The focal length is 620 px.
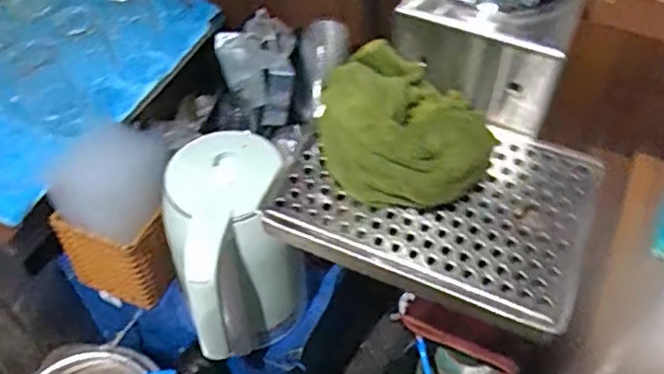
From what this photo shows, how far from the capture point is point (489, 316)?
17.50 inches

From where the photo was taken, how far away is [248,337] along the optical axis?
781mm

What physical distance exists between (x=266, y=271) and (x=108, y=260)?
0.23m

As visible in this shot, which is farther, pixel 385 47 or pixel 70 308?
pixel 70 308

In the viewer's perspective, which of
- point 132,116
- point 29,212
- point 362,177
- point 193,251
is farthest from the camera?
point 132,116

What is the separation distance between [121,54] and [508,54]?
586 millimetres

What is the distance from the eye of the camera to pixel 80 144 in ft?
2.70

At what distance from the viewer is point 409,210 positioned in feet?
1.55

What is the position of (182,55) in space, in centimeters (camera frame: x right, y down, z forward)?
(-22.6, -19.9, 94.4)

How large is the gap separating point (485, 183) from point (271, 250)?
303 millimetres

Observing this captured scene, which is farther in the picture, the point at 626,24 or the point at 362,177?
the point at 626,24

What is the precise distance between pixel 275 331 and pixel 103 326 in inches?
14.55

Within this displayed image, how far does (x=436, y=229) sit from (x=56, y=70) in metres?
0.56

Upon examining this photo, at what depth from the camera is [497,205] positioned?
1.546 feet

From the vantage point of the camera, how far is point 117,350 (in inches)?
35.64

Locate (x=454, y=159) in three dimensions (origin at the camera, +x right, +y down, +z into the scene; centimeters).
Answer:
(8.8, -2.0, 44.7)

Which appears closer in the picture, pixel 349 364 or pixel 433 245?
pixel 433 245

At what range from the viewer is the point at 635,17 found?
20.20 inches

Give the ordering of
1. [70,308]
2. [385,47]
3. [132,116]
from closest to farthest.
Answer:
1. [385,47]
2. [132,116]
3. [70,308]

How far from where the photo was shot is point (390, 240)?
18.25 inches

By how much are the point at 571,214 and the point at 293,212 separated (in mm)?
209

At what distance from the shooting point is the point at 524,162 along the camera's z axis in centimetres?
49.7

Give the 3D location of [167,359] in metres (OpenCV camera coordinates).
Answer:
(-0.249, 0.260, 0.942)
